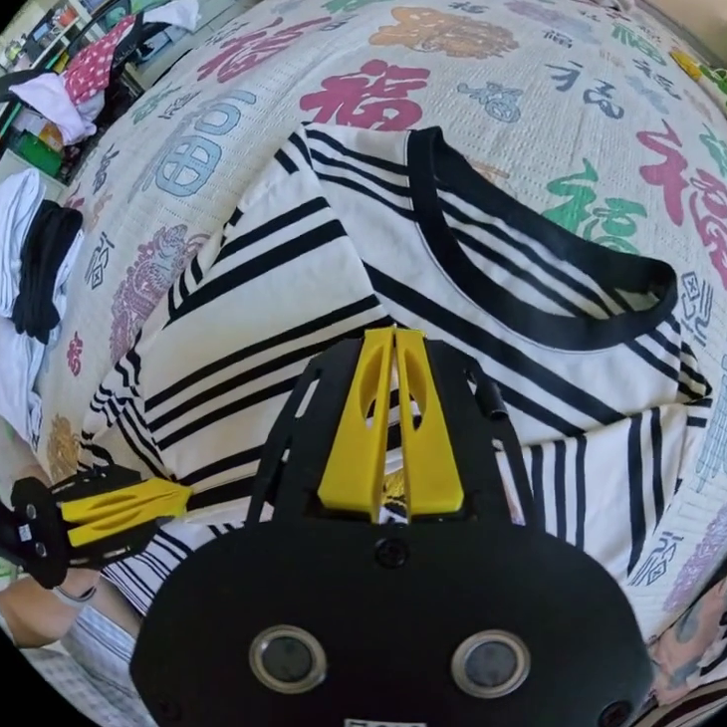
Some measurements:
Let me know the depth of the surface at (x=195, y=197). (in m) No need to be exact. 0.23
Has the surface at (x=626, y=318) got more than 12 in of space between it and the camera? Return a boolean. False
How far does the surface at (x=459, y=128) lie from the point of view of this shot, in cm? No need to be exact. 19
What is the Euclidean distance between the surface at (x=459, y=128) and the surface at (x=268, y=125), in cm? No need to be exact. 20
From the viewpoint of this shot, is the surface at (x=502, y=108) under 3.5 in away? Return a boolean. False
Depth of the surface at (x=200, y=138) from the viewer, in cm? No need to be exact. 23
